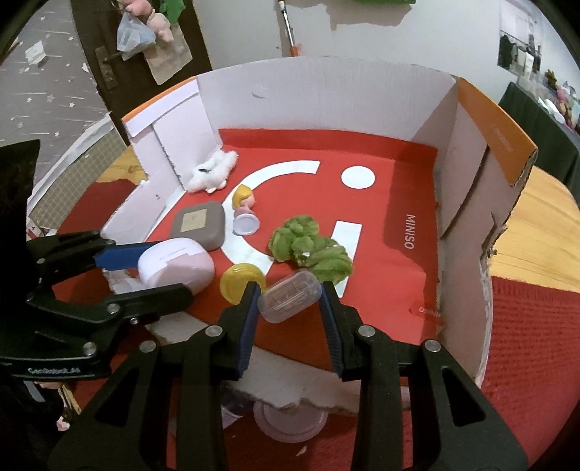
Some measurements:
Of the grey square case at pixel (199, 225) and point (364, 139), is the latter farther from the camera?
yep
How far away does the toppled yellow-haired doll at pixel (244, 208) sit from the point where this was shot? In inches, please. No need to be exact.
7 inches
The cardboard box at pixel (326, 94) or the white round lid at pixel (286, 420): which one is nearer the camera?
the white round lid
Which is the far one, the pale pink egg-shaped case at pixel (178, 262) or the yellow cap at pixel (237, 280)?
the yellow cap
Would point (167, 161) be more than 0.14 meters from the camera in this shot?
yep
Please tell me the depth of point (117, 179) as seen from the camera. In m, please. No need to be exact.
0.32 meters
